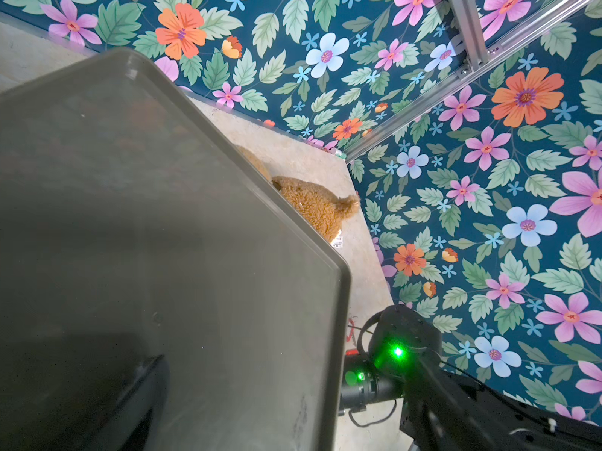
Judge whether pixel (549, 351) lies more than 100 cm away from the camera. No
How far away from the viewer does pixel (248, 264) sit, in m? Roughly 0.146 m
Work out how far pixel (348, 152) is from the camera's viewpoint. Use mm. Roughly 860 mm
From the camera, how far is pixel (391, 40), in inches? Roughly 20.8 in
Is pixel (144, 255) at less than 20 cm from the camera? Yes
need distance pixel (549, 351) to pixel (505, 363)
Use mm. Roughly 90 mm
